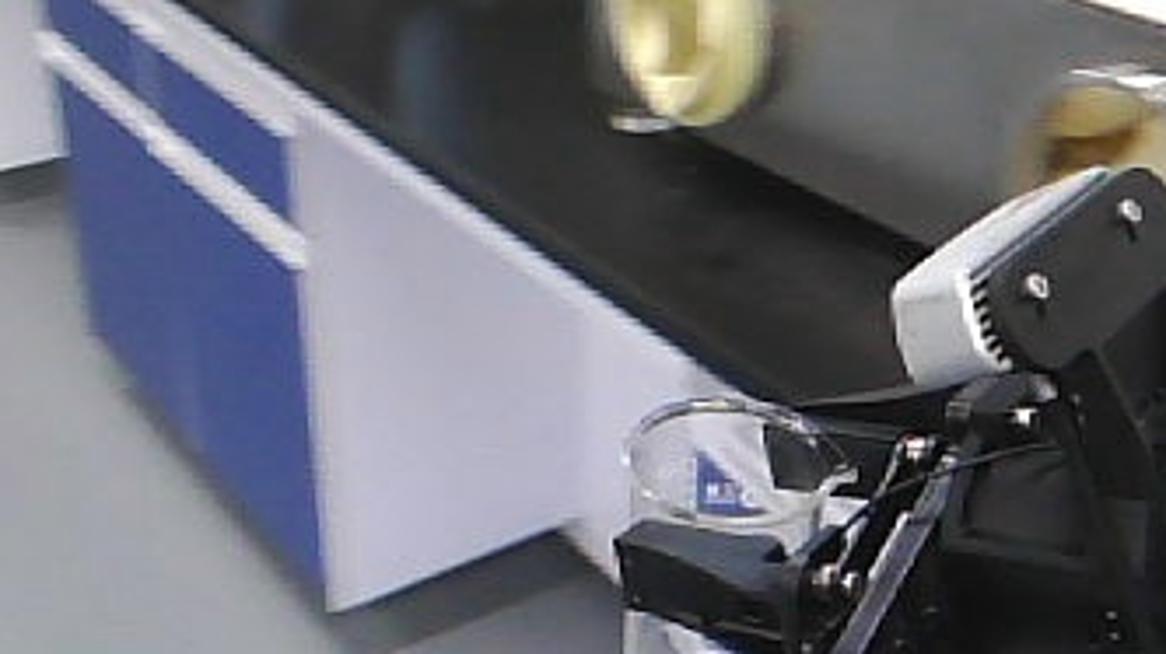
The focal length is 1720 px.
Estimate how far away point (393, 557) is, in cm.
196.8
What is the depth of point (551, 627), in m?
2.034
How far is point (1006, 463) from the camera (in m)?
0.388
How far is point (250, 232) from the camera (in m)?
1.817
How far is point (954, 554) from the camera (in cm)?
38.7
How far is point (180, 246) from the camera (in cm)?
199.3
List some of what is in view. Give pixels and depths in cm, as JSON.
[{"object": "clear glass beaker", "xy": [793, 463], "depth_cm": 48.3}, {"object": "blue white lab bench", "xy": [400, 225], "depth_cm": 181.8}]
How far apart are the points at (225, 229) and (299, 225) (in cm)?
15.5
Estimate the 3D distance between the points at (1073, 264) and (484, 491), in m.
1.706
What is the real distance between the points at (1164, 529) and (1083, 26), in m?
0.677
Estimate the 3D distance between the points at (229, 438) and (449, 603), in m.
0.328
